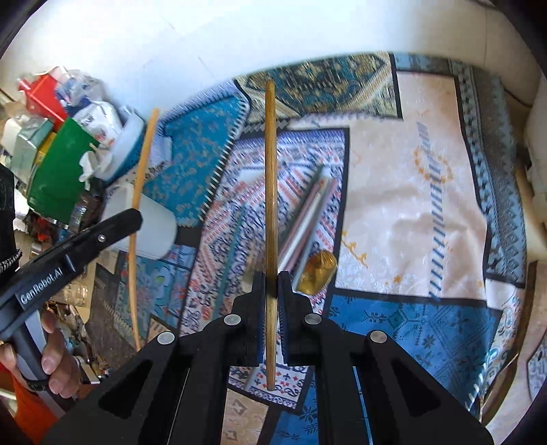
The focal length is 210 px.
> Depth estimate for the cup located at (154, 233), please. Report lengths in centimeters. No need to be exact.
Approximately 26 cm.
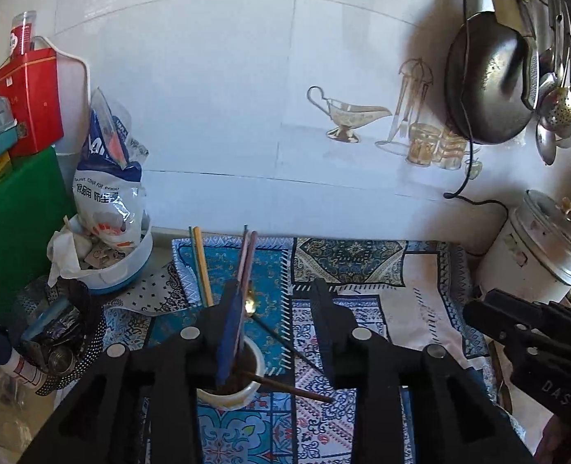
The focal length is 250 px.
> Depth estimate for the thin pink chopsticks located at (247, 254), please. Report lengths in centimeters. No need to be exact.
Approximately 25 cm.
